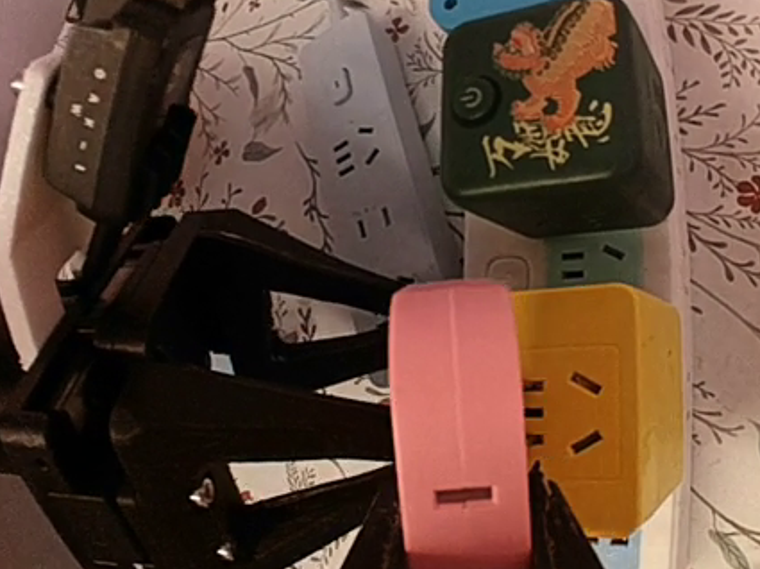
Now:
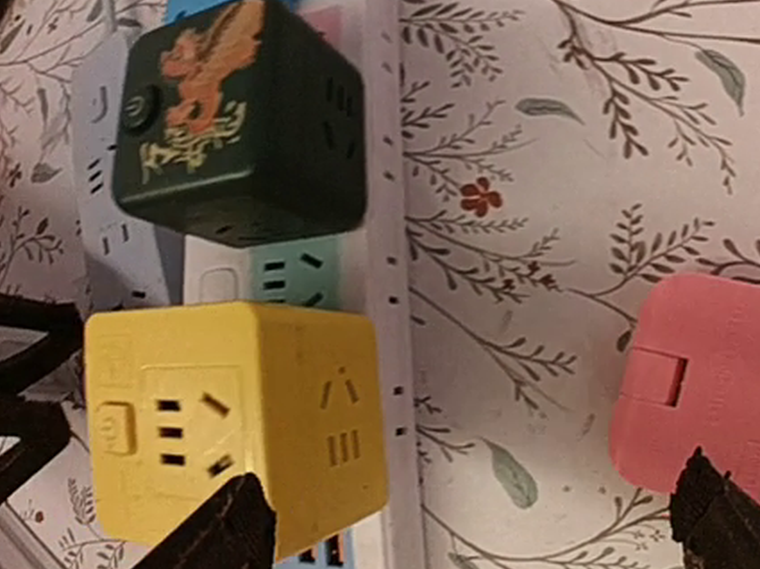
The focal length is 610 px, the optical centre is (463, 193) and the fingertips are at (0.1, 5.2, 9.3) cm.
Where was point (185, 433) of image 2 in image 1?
[546, 413]
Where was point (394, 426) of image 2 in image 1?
[686, 409]
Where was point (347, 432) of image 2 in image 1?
[670, 412]
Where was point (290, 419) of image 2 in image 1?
[649, 397]
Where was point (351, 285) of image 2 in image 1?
[655, 275]
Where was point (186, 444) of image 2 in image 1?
[547, 423]
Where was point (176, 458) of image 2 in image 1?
[535, 437]
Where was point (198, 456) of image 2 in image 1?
[559, 434]
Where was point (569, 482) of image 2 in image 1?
out of view
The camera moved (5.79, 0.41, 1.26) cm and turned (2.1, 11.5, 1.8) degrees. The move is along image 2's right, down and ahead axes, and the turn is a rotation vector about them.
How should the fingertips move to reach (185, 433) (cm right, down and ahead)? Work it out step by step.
Match in image 1: (546, 413)
Lens distortion: too large to triangulate
Estimated depth: about 11.9 cm
Right of the camera: about -6.2 cm
Down from the camera: about 5.3 cm
Offset = (right, down, depth) - fingertips = (-6.2, 5.3, 11.9) - (0.1, 5.2, 9.3) = (-6.3, 0.1, 2.6) cm
Between the fingers? no
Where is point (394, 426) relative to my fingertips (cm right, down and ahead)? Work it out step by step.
Match in image 1: (686, 409)
Lens distortion: too large to triangulate
Estimated depth: about 17.6 cm
Right of the camera: about -2.1 cm
Down from the camera: about 7.1 cm
Offset = (right, down, depth) - fingertips = (-2.1, 7.1, 17.6) - (0.1, 5.2, 9.3) = (-2.2, 1.9, 8.3) cm
Between the fingers? no
